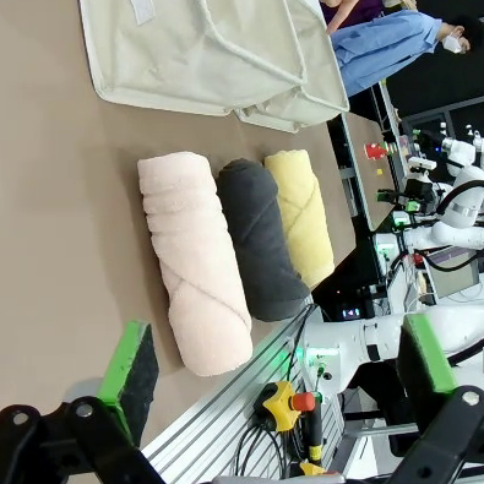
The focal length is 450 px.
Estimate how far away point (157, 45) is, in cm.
37.9
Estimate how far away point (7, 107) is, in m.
0.300
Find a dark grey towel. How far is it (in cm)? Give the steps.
Location: (276, 291)
Edges: (236, 161), (284, 318)
Apparent size = √((284 − 236)² + (318 − 161)²) = 164 px
True size ≈ 20.6 cm
Depth = focal length × true size ÷ apparent size = 450 × 20.6 ÷ 164 = 56.5 cm
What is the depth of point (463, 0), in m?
3.634
